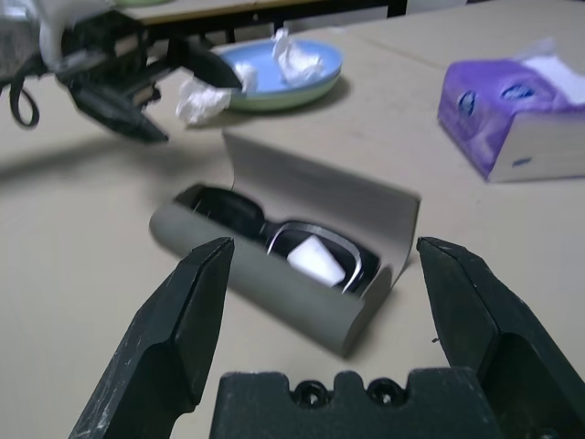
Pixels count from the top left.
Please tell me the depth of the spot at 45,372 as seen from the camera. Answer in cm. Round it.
The camera is 18 cm from the spot at 45,372.

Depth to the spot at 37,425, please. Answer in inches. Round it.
It's 6 in away.

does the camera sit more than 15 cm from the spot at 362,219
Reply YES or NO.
YES

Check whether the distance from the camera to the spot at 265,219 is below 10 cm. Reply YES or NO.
NO

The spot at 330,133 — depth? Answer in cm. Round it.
It's 37 cm away.

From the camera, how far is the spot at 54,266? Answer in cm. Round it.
About 23 cm.

